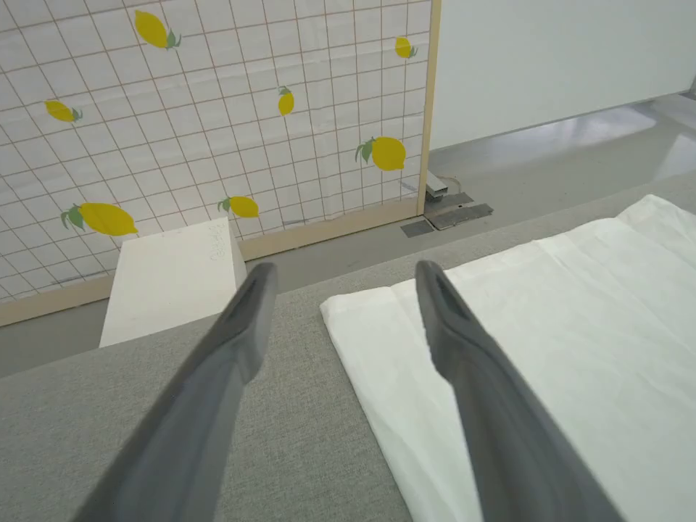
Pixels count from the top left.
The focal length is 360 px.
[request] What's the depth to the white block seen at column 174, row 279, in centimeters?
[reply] roughly 63.7 cm
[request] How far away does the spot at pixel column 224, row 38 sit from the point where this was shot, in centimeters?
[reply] roughly 55.0 cm
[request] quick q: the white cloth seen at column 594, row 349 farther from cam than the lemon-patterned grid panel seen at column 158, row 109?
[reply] no
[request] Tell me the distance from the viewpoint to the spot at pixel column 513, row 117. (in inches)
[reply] roughly 42.4 in
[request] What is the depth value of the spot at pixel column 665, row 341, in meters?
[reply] roughly 0.250 m
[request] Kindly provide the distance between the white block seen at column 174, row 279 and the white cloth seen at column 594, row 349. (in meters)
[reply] roughly 0.622 m
